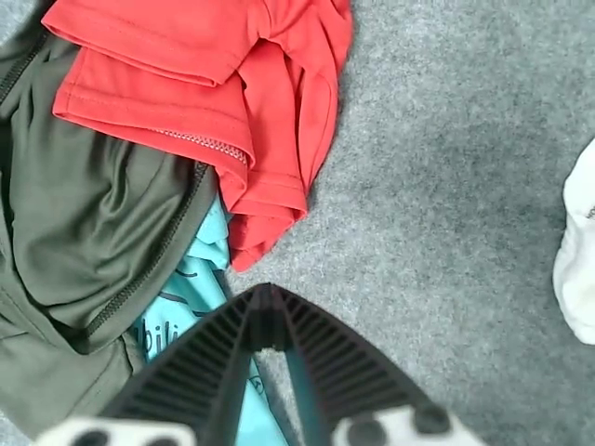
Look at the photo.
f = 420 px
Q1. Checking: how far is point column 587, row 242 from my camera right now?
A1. 22.5 cm

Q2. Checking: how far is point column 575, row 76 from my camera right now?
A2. 24.0 cm

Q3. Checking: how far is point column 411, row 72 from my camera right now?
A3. 25.0 cm

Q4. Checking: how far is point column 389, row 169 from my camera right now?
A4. 25.2 cm

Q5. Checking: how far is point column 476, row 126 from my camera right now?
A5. 24.6 cm

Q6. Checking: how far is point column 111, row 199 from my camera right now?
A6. 23.1 cm

